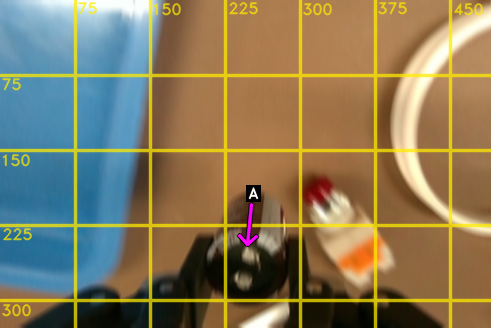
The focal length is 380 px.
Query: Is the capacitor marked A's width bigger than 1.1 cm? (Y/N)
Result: Y
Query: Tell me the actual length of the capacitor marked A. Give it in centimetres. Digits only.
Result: 4.6
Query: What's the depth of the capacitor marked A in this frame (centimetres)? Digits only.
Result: 13.4
